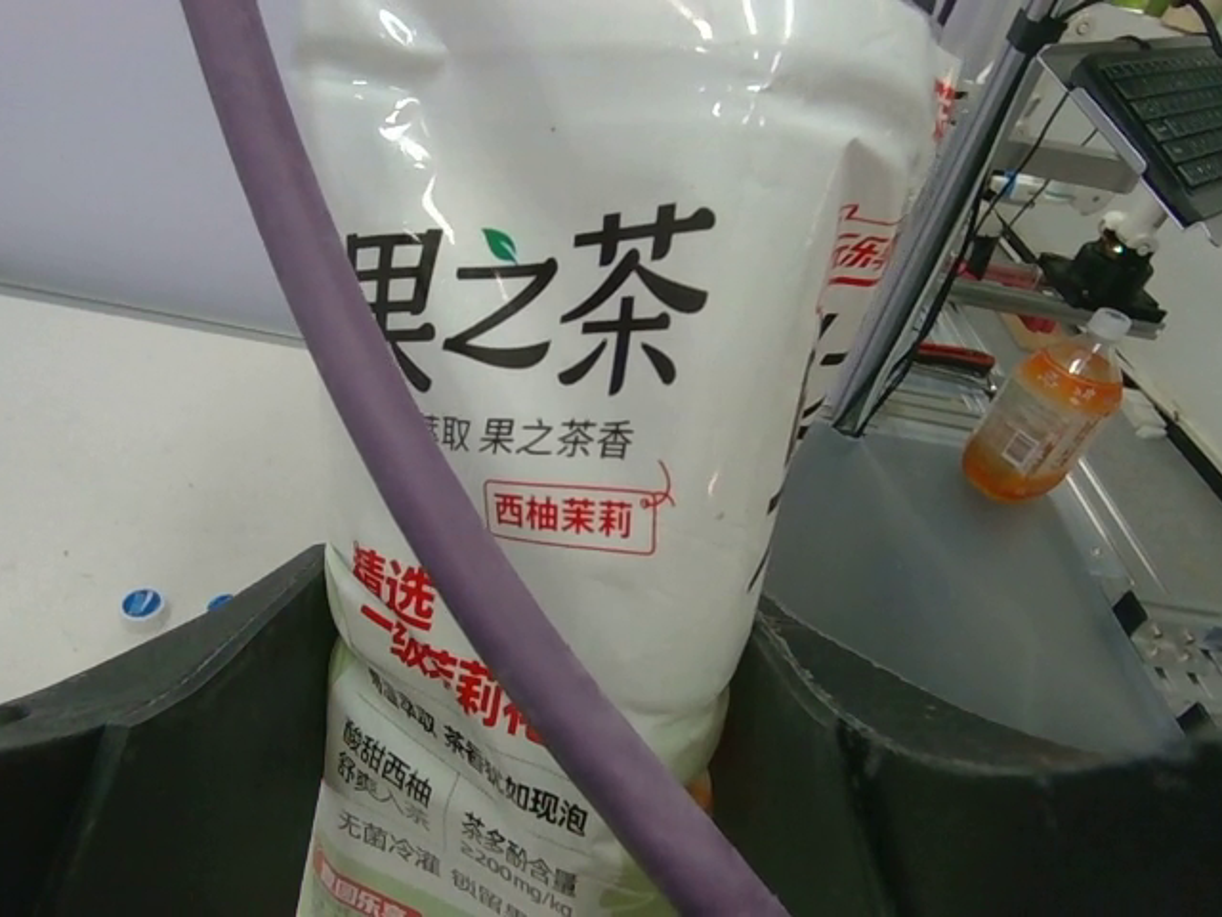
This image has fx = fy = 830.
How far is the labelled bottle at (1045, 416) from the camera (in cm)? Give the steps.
Physical span ≈ 20.5 cm
Opposite edges: (986, 493), (1123, 316)
Span in pixels = sqrt((1123 - 986)^2 + (493 - 316)^2) = 224 px
Distance = focal length * physical span / span in pixels = 830 * 20.5 / 224 = 76.0 cm
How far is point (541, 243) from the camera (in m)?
0.088
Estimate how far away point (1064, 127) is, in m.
0.739
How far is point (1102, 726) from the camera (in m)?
0.646
